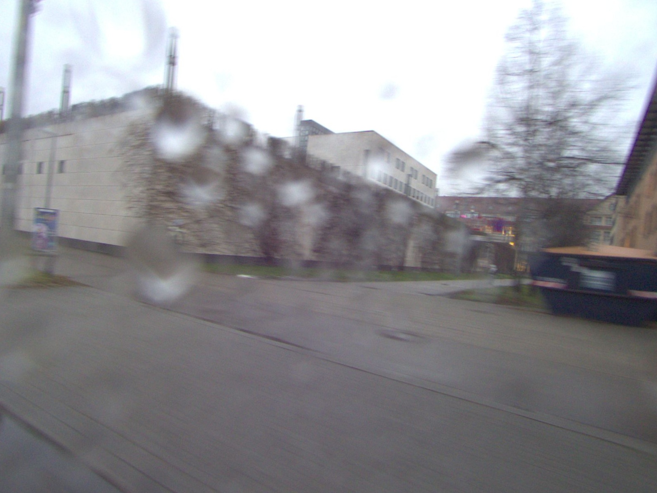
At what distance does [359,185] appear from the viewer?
102 ft

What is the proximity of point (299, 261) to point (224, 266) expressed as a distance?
7.58 metres

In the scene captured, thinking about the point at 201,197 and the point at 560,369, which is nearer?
the point at 560,369

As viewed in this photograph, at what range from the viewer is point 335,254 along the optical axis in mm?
27738

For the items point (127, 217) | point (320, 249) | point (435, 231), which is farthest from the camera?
point (435, 231)

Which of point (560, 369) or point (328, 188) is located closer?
point (560, 369)

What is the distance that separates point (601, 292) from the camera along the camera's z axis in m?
11.7

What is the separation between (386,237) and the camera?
34.8m

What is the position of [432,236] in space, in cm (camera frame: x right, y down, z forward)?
(1128, -104, 4511)

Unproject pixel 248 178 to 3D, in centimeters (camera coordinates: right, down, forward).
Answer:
(-399, -321, 1993)

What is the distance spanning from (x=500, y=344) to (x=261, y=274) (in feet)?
32.9

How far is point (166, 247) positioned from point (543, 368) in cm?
1130

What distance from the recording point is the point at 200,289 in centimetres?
947

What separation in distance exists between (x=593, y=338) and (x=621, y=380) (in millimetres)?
3357

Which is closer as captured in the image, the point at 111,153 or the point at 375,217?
the point at 111,153

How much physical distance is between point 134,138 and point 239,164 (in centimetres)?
481

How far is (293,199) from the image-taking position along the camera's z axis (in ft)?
76.4

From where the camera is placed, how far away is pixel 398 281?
23.5 meters

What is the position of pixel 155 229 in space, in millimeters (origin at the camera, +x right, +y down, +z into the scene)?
(-6864, -635, 15680)

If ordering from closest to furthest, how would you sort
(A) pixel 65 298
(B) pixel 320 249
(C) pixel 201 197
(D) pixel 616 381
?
(D) pixel 616 381 → (A) pixel 65 298 → (C) pixel 201 197 → (B) pixel 320 249

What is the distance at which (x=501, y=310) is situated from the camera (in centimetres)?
1222

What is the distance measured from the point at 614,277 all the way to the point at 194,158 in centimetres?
1529

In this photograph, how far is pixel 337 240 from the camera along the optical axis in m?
27.8
